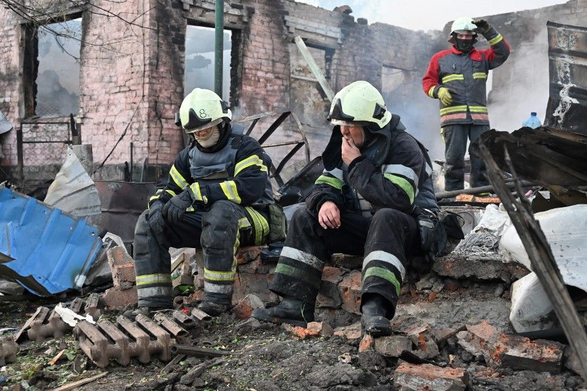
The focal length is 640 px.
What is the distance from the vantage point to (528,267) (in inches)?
140

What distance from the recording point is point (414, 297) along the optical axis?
426 centimetres

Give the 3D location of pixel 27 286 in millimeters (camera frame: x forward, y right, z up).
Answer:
(5935, -2480, -846)

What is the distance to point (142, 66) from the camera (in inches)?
465

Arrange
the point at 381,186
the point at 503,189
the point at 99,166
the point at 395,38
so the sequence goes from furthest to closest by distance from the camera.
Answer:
the point at 395,38 → the point at 99,166 → the point at 381,186 → the point at 503,189

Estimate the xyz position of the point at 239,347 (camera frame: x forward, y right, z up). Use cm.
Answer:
(371, -32, -89)

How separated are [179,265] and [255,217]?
1.51 metres

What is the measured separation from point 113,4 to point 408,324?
34.3ft

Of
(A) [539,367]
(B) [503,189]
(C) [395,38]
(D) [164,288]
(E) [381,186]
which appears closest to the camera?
(B) [503,189]

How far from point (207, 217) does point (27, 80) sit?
10.3m

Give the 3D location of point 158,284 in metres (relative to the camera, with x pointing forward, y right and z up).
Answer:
(4.73, -1.01, -0.66)

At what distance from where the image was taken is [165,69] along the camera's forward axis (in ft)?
39.2

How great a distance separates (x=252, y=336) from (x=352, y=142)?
1.35m

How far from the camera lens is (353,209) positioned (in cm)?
420

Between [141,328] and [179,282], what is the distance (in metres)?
1.66

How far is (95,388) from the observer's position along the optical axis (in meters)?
3.30

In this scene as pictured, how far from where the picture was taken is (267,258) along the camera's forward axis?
16.2ft

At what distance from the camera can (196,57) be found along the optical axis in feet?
63.0

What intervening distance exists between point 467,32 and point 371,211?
3.40 metres

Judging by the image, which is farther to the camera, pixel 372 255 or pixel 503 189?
pixel 372 255

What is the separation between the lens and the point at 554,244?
3230 millimetres

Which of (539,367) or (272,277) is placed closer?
(539,367)

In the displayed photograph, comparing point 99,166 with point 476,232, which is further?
point 99,166
